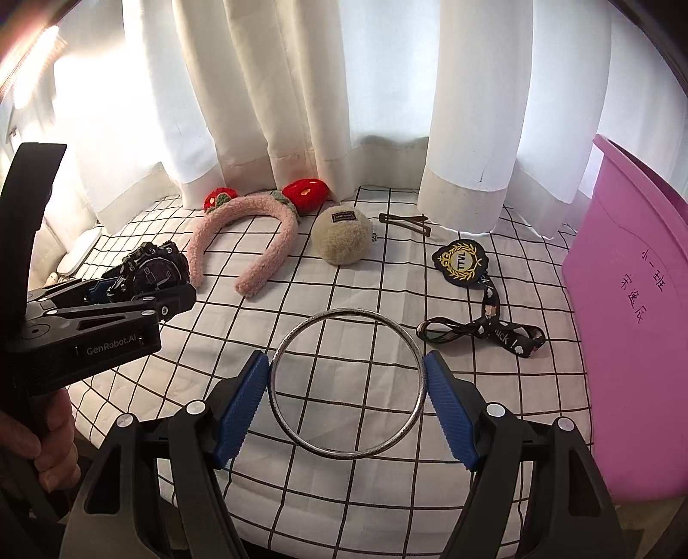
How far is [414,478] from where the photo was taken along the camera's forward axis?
0.503 feet

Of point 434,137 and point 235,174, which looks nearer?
point 434,137

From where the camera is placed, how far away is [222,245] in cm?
32.5

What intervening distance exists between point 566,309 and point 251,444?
35.1cm

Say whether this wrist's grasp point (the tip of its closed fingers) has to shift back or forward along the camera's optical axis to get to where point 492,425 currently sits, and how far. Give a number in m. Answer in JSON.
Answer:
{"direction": "back", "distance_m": 0.067}

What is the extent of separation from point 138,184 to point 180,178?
178 millimetres

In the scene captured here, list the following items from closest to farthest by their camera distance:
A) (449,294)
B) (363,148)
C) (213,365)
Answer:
(213,365)
(449,294)
(363,148)

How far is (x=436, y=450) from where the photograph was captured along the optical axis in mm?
165

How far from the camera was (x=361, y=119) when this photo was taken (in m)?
0.30

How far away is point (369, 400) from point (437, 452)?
7.0 centimetres

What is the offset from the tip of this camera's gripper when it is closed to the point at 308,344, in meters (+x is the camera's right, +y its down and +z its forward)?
(-0.033, 0.010, 0.101)

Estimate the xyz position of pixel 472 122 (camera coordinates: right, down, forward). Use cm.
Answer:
(12.5, -16.5, 19.6)

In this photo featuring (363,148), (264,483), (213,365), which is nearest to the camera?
(264,483)

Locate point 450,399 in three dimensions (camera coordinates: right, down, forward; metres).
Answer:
(0.037, 0.037, 0.081)

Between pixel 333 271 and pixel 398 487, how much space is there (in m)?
0.21

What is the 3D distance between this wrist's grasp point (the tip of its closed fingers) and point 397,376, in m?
0.09

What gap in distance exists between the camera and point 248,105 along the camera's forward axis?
272 mm

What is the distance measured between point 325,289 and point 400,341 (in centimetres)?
9.2

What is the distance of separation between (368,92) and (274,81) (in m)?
0.12

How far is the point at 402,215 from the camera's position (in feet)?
1.08

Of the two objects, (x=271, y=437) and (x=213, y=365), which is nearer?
(x=271, y=437)

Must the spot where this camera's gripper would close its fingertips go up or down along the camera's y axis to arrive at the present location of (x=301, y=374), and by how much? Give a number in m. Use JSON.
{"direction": "down", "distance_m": 0.033}

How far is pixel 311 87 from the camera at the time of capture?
0.23 meters

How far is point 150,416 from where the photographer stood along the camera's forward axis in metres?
0.18

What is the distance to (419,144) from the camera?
1.038 ft

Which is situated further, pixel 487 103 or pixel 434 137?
pixel 434 137

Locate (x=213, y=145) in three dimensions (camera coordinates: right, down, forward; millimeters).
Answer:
(-198, -224, 322)
